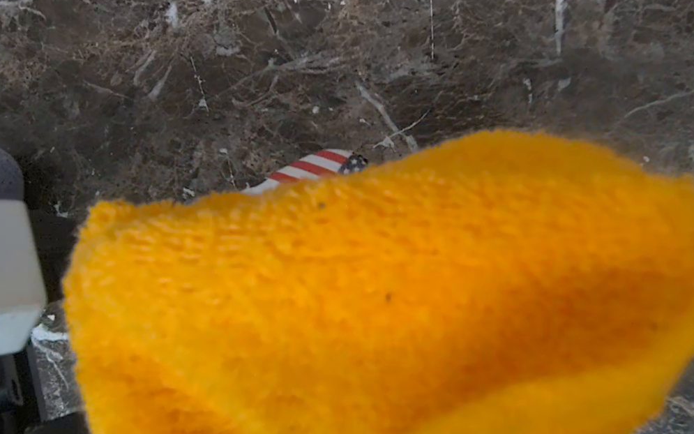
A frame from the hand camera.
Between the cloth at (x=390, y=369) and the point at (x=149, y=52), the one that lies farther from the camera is the point at (x=149, y=52).
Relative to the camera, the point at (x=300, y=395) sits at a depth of 0.07 metres.
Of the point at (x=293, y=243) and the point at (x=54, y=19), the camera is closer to the point at (x=293, y=243).
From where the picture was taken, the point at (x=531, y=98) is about 0.23 metres away.
